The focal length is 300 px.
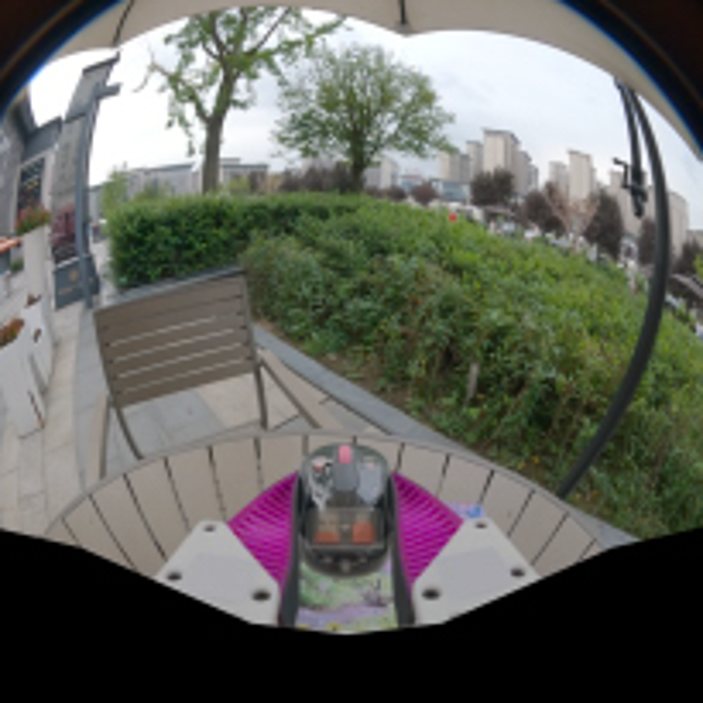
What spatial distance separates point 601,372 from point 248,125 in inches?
235.62

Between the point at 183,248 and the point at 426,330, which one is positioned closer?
the point at 426,330

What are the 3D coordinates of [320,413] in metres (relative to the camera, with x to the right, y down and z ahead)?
(-0.068, 0.136, 0.653)

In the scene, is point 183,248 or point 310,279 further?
point 183,248

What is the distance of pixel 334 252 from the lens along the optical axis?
7.994 feet

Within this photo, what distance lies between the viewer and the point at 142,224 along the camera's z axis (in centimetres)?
225.9

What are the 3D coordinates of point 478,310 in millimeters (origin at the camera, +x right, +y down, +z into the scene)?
(724, -240, 1599)

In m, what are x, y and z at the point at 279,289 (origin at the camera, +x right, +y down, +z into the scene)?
(-0.596, -0.517, 2.413)

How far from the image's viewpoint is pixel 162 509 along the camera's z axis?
0.284m

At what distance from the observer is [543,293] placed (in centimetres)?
147.7

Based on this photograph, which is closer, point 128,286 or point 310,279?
point 310,279

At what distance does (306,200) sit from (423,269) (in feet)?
8.065

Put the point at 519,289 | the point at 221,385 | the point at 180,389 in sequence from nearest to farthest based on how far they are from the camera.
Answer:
the point at 180,389
the point at 519,289
the point at 221,385

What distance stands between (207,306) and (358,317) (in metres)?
1.409

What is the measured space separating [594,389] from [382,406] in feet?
3.865

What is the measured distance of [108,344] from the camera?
0.638 meters

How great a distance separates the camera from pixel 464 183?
17.685 ft

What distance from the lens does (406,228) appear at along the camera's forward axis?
247.7 cm

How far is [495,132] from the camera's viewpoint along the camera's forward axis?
13.331 feet

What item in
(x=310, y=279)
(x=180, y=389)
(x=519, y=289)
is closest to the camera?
(x=180, y=389)

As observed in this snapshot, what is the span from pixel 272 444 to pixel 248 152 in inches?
230.24

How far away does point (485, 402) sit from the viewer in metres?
1.499

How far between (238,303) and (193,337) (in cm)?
16.7
